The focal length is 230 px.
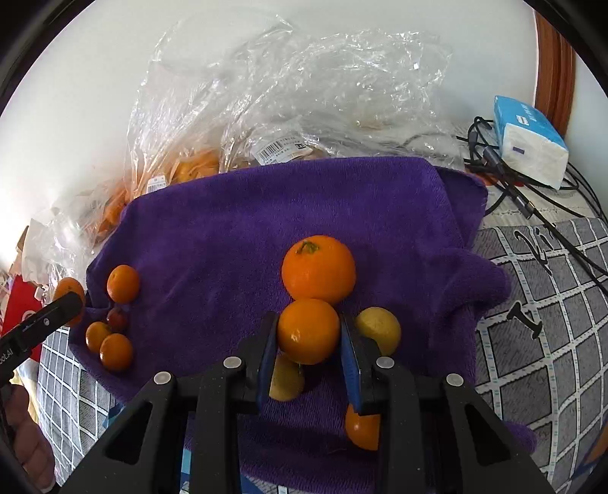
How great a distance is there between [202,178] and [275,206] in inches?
3.25

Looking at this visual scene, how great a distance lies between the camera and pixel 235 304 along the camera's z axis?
15.4cm

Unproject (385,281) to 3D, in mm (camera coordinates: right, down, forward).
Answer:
(48, 14, 140)

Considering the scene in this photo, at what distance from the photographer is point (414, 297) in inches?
5.06

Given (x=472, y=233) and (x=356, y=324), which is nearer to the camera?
(x=356, y=324)

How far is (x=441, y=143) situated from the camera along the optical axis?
19.6cm

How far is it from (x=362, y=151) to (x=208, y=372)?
7.74 inches

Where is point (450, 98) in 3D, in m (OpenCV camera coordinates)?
(0.206, -0.234, 0.233)

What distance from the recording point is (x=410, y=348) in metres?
0.113

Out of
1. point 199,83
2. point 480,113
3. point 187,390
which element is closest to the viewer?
point 187,390

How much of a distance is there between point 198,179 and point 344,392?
219mm

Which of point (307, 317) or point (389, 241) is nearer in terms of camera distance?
point (307, 317)

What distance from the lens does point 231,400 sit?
0.203 ft

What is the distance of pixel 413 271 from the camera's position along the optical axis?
138 mm

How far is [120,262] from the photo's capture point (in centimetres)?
20.4

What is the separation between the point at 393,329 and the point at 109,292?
0.241 m

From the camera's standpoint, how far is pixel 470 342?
0.269ft
